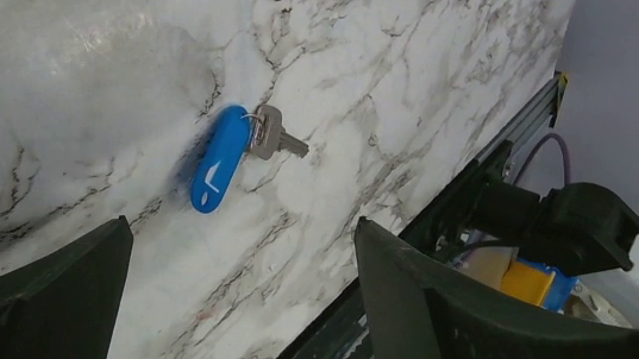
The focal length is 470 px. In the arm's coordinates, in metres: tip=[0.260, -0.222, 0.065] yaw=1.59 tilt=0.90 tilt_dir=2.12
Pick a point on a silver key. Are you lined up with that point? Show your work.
Silver key: pixel (270, 138)
Where the gripper would land if lowered vertically: (146, 181)
Gap right in the image ≈ 0.068 m
Gap up in the image ≈ -0.001 m
Image right, in the arm's axes = (cos(yaw), sin(yaw)) = (cos(1.59), sin(1.59)) = (-0.019, 1.000)
Image up, in the arm's axes = (-sin(yaw), cos(yaw)) = (-1.000, -0.019)
Move = gap right * image right + gap up * image up = 0.068 * (-0.019, 1.000) + (-0.001) * (-1.000, -0.019) = (0.000, 0.068) m
Target = tip + move = (0.260, -0.222) + (0.000, 0.068) = (0.260, -0.154) m
Distance to move = sqrt(0.000^2 + 0.068^2) = 0.068 m
Lined up (within 0.02 m)? 0.068 >= 0.02, so no
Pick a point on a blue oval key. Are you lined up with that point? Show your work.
Blue oval key: pixel (230, 140)
Where the gripper would land if lowered vertically: (146, 181)
Gap right in the image ≈ 0.037 m
Gap up in the image ≈ 0.008 m
Image right, in the arm's axes = (cos(yaw), sin(yaw)) = (cos(1.59), sin(1.59)) = (-0.019, 1.000)
Image up, in the arm's axes = (-sin(yaw), cos(yaw)) = (-1.000, -0.019)
Move = gap right * image right + gap up * image up = 0.037 * (-0.019, 1.000) + 0.008 * (-1.000, -0.019) = (-0.009, 0.037) m
Target = tip + move = (0.260, -0.222) + (-0.009, 0.037) = (0.251, -0.185) m
Distance to move = sqrt((-0.009)^2 + 0.037^2) = 0.038 m
Lined up (within 0.02 m)? 0.038 >= 0.02, so no
